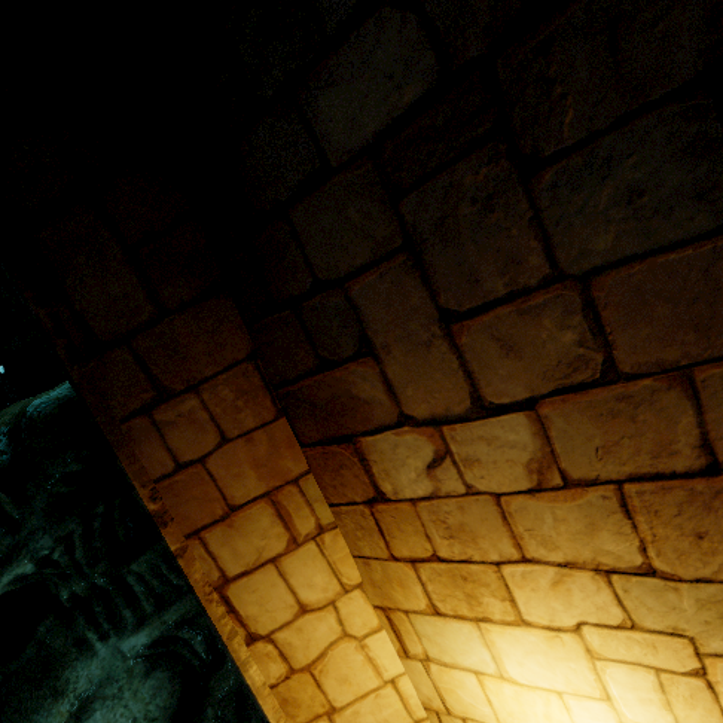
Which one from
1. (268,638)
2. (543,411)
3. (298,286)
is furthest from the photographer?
(268,638)

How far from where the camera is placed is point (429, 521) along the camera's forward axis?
6.83 ft

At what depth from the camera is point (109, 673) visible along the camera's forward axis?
566cm

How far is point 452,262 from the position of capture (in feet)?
5.18

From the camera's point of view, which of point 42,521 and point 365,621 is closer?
point 365,621

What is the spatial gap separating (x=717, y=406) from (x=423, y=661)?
201 cm

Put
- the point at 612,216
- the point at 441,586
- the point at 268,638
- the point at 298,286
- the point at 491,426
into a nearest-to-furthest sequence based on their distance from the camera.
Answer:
the point at 612,216 → the point at 491,426 → the point at 298,286 → the point at 441,586 → the point at 268,638

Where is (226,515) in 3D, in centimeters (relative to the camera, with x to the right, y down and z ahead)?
(-69, 79, 237)

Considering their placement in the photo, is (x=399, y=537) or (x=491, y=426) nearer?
(x=491, y=426)

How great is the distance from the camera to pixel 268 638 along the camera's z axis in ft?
8.19

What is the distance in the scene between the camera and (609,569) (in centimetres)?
168

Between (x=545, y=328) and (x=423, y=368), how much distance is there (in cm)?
47

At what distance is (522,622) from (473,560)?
13.1 inches

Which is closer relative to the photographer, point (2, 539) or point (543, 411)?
point (543, 411)

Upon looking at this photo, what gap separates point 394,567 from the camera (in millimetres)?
2329

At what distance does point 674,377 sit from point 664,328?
15 centimetres

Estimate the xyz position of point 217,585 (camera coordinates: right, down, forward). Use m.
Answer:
(-0.76, 1.18, 2.40)

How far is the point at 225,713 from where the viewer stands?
6020 millimetres

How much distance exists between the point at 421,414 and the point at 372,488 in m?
0.53

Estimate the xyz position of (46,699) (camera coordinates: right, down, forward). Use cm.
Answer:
(-402, 433, 566)

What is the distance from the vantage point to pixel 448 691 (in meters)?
2.48

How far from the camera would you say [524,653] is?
2.06m

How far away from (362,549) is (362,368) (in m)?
1.06
